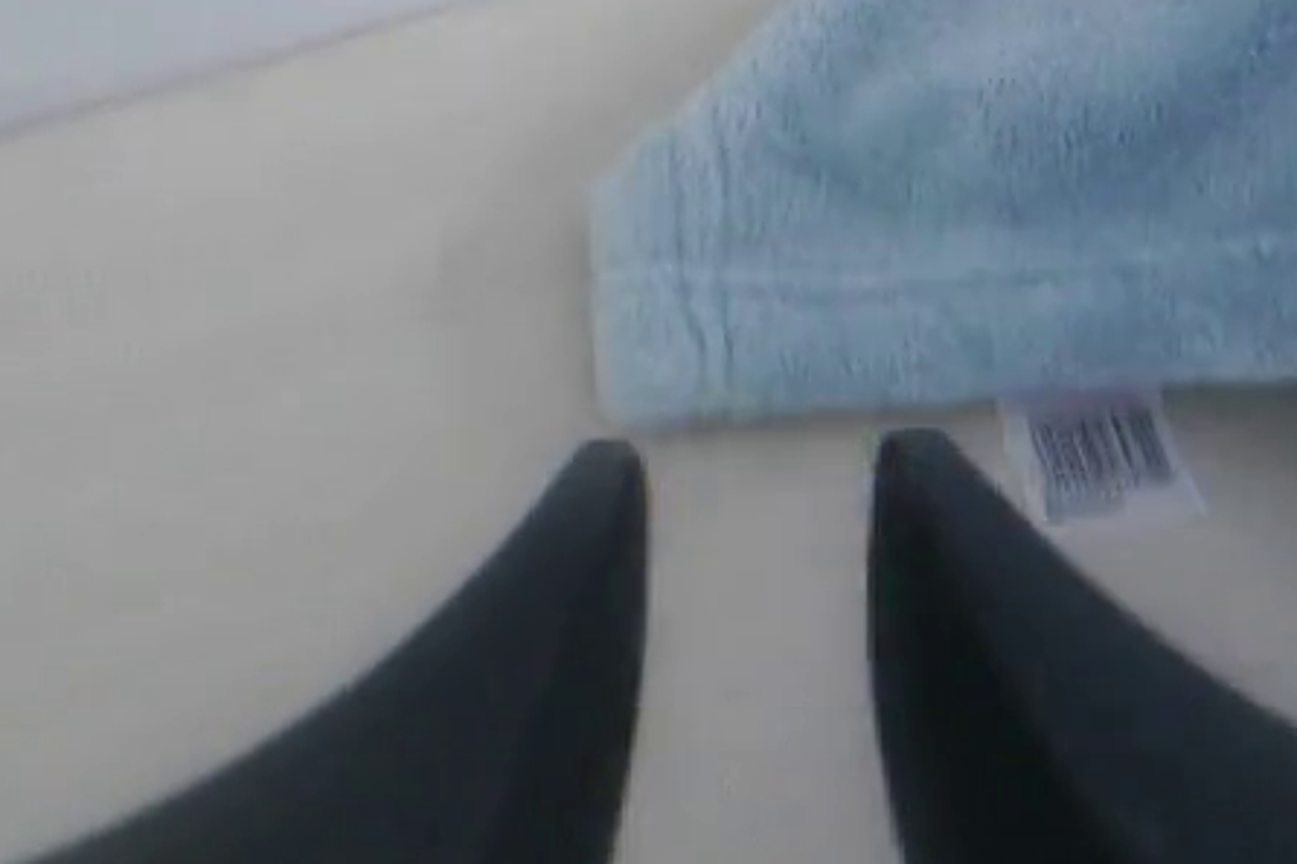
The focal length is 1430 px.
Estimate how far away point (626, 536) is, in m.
0.10
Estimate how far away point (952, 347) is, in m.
0.23
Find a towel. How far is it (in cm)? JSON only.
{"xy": [1283, 71], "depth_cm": 23.1}
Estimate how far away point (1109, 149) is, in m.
0.24
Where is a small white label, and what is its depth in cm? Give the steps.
Location: (1097, 455)
Opposite edges: (1017, 463), (1179, 451)
Apparent span = sqrt((1179 - 1017)^2 + (463 - 451)^2) = 162 px
True span: about 2.8 cm
Depth = focal length * true span / apparent span = 1430 * 2.8 / 162 = 24.7 cm
